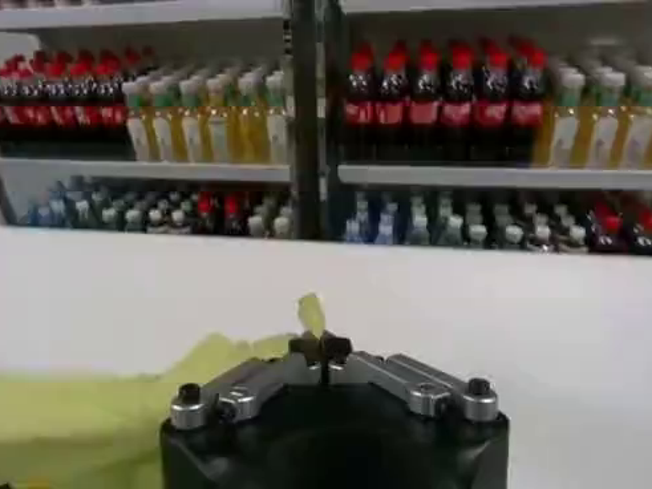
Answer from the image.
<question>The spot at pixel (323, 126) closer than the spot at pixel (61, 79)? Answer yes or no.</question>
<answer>yes</answer>
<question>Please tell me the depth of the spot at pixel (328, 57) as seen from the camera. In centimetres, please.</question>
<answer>87.2 cm</answer>
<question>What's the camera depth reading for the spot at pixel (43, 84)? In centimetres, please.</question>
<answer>106.9 cm</answer>
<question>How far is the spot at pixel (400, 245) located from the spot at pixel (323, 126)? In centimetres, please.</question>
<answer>35.6 cm</answer>
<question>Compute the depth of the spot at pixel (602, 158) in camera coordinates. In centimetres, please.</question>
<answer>94.3 cm</answer>
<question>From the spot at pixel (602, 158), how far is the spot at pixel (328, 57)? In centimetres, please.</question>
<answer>60.9 cm</answer>
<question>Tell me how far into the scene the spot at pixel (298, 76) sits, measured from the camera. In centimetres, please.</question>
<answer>86.3 cm</answer>
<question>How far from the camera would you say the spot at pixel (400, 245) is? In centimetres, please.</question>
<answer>108.7 cm</answer>
